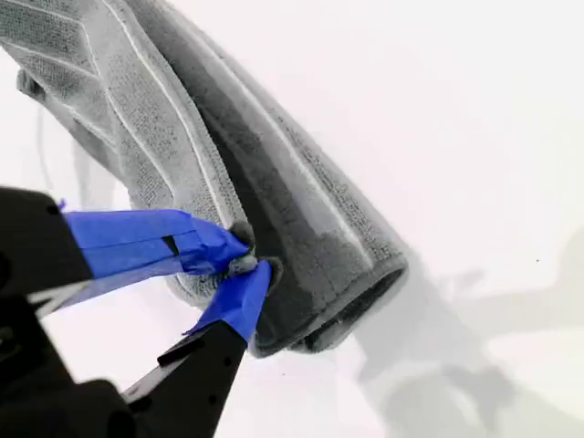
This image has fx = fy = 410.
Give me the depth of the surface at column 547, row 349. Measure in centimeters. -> 15.8cm
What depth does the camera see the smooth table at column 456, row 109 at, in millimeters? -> 160mm
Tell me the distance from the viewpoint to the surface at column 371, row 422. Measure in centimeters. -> 20.3cm
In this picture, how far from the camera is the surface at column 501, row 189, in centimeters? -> 15.7cm
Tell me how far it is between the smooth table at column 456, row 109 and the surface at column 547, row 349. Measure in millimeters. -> 98mm
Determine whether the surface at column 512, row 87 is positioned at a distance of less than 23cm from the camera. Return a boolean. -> true
